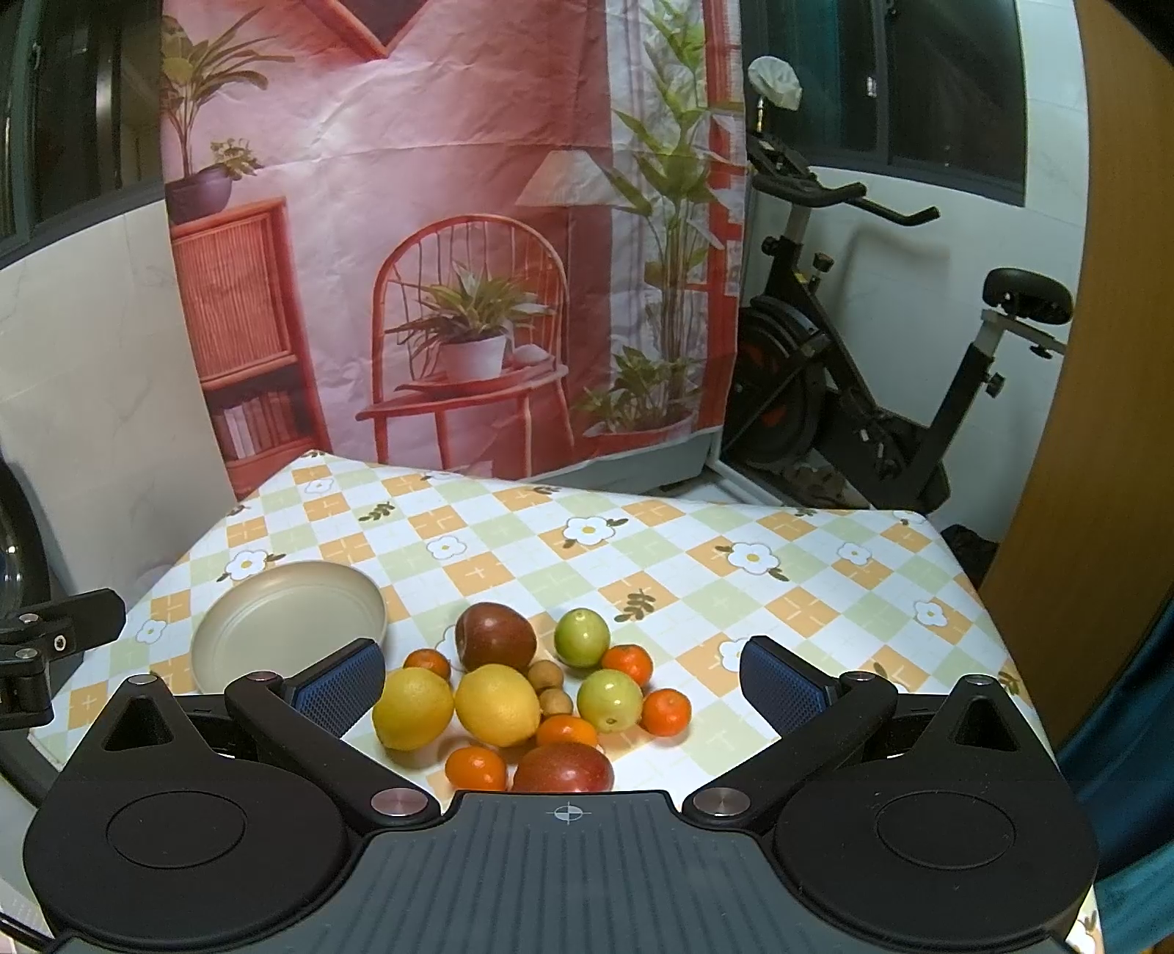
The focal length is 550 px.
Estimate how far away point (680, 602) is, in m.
0.505
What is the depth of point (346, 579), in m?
0.509
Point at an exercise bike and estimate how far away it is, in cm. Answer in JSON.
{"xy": [800, 395], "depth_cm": 133.5}
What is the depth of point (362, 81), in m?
0.676
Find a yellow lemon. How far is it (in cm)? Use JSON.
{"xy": [413, 710], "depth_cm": 34.9}
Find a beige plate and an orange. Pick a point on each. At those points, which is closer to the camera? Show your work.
Beige plate: pixel (291, 614), depth ~ 48.3 cm
Orange: pixel (629, 657), depth ~ 41.0 cm
Comparison: 41.0 < 48.3
Closer to the camera: orange
